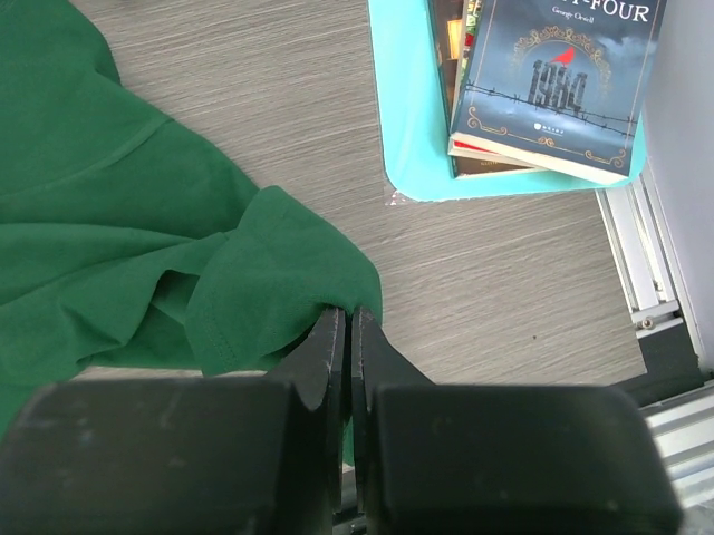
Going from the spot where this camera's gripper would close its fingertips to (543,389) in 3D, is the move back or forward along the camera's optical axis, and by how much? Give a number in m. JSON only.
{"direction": "back", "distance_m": 0.114}

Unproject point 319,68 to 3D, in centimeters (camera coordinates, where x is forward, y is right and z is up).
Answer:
(38.6, -3.5, 17.6)

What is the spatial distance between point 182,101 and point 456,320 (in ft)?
1.00

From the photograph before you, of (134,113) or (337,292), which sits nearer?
(337,292)

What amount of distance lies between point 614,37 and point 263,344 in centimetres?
38.2

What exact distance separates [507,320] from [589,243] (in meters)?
0.11

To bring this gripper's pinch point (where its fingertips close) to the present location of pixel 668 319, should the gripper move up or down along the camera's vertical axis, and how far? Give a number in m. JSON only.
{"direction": "down", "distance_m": 0.034}

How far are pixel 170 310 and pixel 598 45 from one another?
0.40 m

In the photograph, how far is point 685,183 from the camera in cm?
41.4

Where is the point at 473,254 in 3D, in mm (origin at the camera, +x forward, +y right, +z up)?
(390, 102, 11)

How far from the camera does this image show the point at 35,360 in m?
0.32

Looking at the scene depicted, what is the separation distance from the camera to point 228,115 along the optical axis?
14.82 inches

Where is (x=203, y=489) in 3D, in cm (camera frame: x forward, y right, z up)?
(3.3, -1.2, -1.7)

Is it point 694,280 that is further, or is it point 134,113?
point 694,280

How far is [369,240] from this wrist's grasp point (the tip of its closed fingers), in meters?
0.24

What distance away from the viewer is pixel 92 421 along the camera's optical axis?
0.03 meters

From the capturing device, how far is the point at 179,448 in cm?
3.2

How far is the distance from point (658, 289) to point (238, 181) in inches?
16.27

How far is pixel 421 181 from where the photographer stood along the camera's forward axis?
15.30 inches

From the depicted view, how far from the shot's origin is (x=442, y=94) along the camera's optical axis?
0.39 m

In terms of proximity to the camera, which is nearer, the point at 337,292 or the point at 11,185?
the point at 337,292

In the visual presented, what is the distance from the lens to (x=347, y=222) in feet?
1.25

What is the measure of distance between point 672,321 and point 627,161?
0.18 m

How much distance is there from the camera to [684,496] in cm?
3.0

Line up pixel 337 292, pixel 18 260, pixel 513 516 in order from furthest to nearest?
pixel 18 260 > pixel 337 292 > pixel 513 516

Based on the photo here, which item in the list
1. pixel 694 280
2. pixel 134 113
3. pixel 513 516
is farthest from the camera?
pixel 694 280

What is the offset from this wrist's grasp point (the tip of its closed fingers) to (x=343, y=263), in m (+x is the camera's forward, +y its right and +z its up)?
(0.010, -0.003, 0.019)
